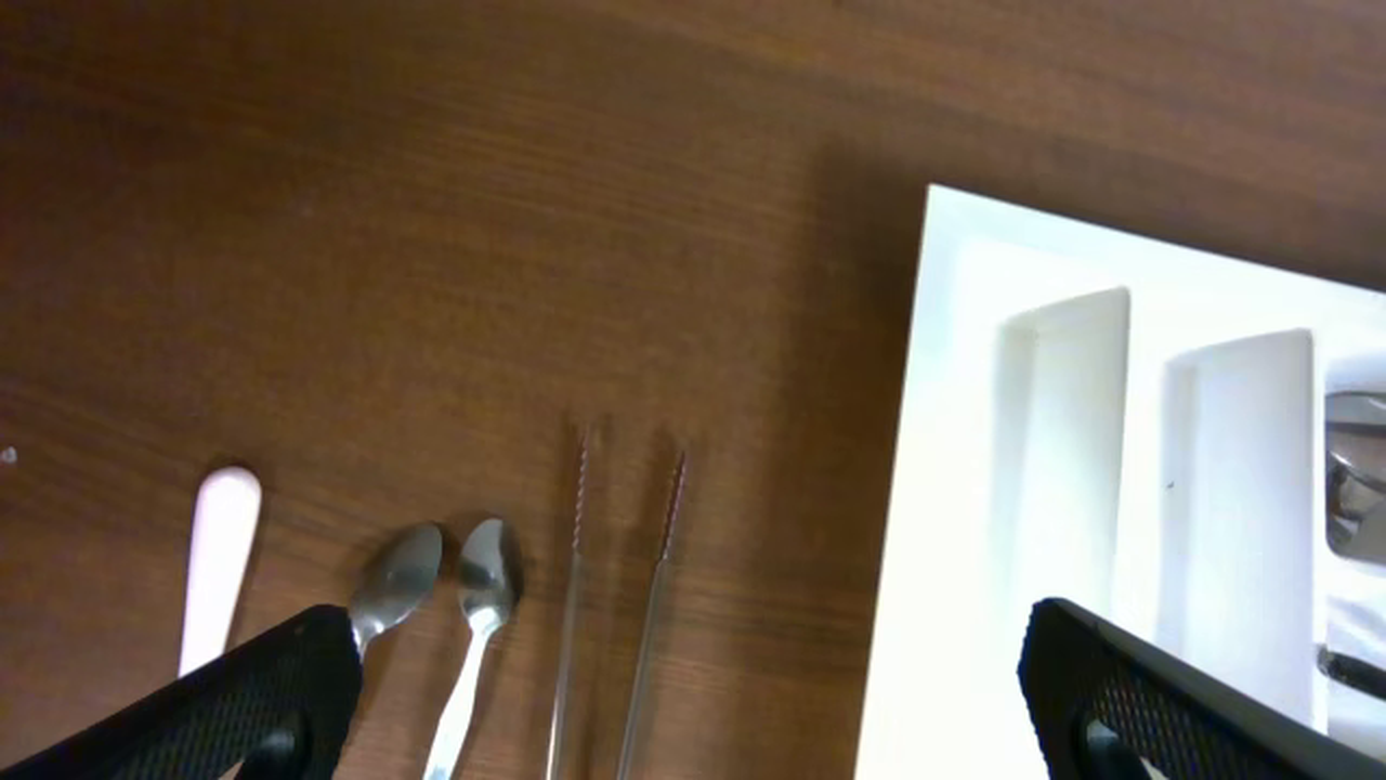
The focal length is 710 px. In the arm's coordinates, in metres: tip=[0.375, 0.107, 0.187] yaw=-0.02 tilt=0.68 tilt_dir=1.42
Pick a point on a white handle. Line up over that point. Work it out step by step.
White handle: at (455, 722)
Going straight down, the gripper lands at: (640, 578)
Error right in the picture ≈ -0.069 m
Error up in the picture ≈ -0.053 m
Picture right, in the arm's axes = (cos(yaw), sin(yaw)) = (cos(-0.02), sin(-0.02)) = (1.000, -0.020)
Picture up, in the arm's axes = (-sin(yaw), cos(yaw)) = (0.020, 1.000)
Move = error right × picture right + error up × picture up = -0.069 × (1.000, -0.020) + (-0.053) × (0.020, 1.000) = (-0.070, -0.052) m
New position = tip + move = (0.375, 0.107) + (-0.070, -0.052) = (0.305, 0.055) m
Distance to move = √((-0.070)² + (-0.052)²) = 0.087 m
Lined up before moving (within 0.02 m)? 0.087 ≥ 0.02, so no
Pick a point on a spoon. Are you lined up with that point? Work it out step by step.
Spoon: at (393, 592)
Going straight down, the gripper lands at: (640, 578)
Error right in the picture ≈ -0.093 m
Error up in the picture ≈ -0.005 m
Picture right, in the arm's axes = (cos(yaw), sin(yaw)) = (cos(-0.02), sin(-0.02)) = (1.000, -0.020)
Picture up, in the arm's axes = (-sin(yaw), cos(yaw)) = (0.020, 1.000)
Move = error right × picture right + error up × picture up = -0.093 × (1.000, -0.020) + (-0.005) × (0.020, 1.000) = (-0.093, -0.003) m
New position = tip + move = (0.375, 0.107) + (-0.093, -0.003) = (0.282, 0.104) m
Distance to move = √((-0.093)² + (-0.003)²) = 0.093 m
Lined up (within 0.02 m)? 0.093 ≥ 0.02, so no
